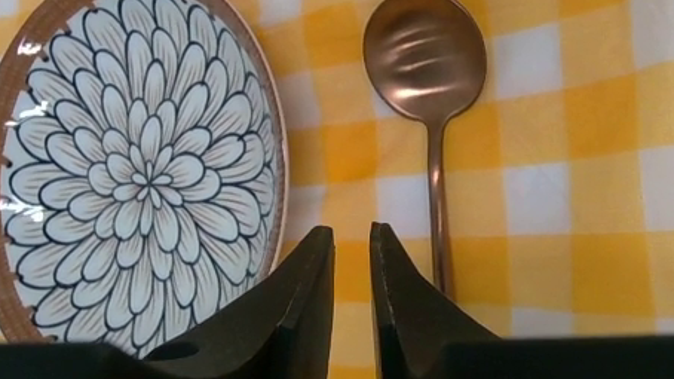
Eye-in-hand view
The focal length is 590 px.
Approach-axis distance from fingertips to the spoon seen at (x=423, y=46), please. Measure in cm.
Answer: Estimated 8.8 cm.
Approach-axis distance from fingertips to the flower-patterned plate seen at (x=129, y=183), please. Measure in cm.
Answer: Estimated 10.2 cm.
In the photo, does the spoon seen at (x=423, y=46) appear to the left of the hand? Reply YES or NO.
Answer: NO
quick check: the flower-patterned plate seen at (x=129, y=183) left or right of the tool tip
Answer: Left, judging by the image.
